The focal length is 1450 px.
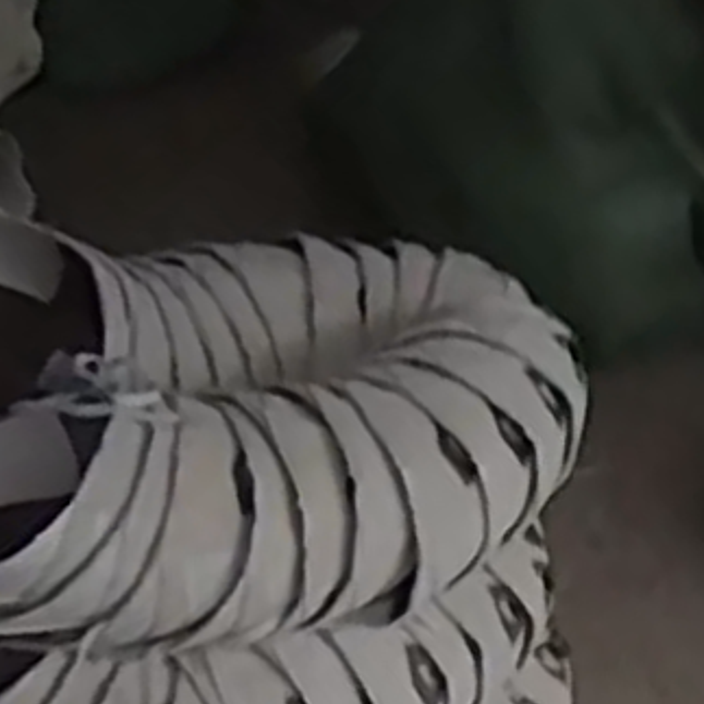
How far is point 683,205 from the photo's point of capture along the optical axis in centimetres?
174.4

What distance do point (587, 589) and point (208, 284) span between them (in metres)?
0.634

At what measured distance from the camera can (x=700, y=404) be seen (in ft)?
5.362

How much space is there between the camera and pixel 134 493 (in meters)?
0.767

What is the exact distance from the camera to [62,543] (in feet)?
2.496

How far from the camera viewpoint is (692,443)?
158.3cm

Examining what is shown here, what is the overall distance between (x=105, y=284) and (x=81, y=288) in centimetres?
2.0

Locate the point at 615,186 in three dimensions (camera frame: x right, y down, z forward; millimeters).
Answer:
(313, -196, 1728)

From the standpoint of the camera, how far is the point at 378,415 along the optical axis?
2.698 feet

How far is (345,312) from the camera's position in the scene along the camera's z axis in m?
0.958

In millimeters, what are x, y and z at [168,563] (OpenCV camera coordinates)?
(-96, 112, 775)

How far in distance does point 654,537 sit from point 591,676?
0.228 metres

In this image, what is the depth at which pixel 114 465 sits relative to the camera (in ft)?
2.512

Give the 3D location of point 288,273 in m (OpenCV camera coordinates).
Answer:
(-0.040, -0.050, 0.975)

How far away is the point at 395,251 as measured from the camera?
1.012 meters
